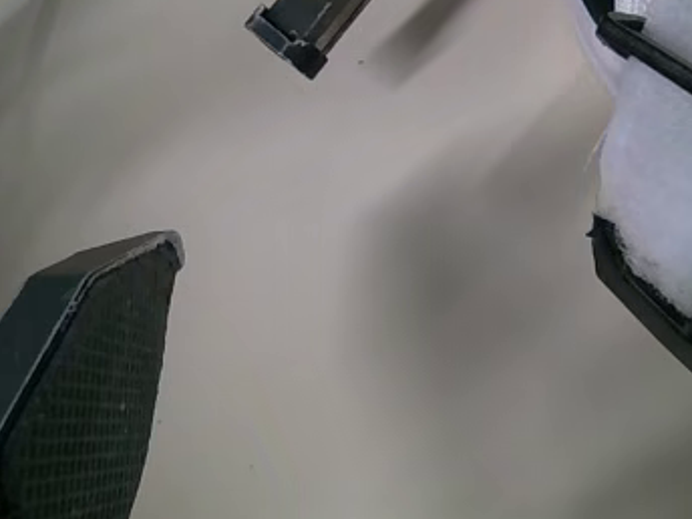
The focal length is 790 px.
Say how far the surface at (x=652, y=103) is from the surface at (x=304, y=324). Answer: 87 mm
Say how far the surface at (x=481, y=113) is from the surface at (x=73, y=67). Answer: 130 mm
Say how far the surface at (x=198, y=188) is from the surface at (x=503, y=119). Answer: 72 mm
